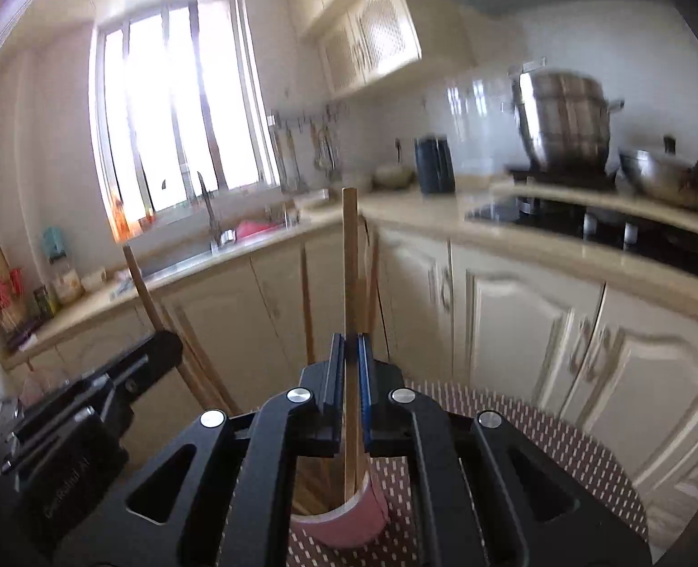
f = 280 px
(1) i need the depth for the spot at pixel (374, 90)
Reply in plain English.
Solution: It's about 117.2 cm away.
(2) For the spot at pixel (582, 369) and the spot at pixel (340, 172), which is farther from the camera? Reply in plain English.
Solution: The spot at pixel (340, 172), I'd say.
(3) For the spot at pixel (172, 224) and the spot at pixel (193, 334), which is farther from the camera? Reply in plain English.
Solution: The spot at pixel (172, 224) is further.
